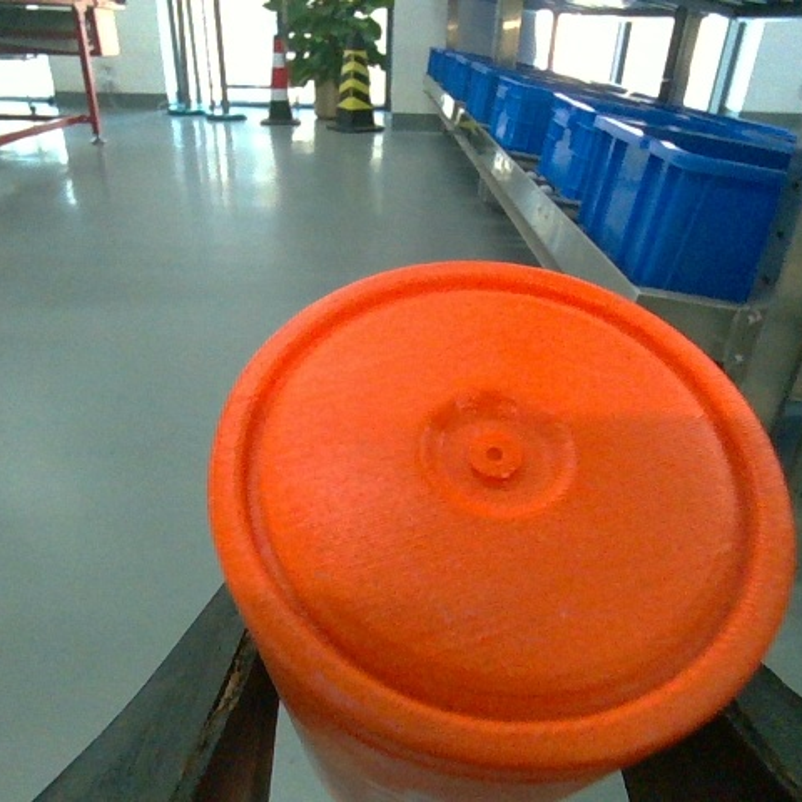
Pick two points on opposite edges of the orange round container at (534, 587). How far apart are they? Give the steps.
Physical size ≈ 5.0 cm
Edges: (383, 275), (620, 765)
Size in the image = √((620 - 383)² + (765 - 275)²) = 544 px
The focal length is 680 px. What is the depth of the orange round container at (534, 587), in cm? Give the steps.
Distance = focal length × physical size / size in the image = 680 × 5.0 / 544 = 6.2 cm
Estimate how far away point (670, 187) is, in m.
0.79
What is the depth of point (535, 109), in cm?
154.2
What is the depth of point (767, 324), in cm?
74.3
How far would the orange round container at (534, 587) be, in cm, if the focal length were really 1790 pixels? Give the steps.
Distance = focal length × physical size / size in the image = 1790 × 5.0 / 544 = 16.5 cm
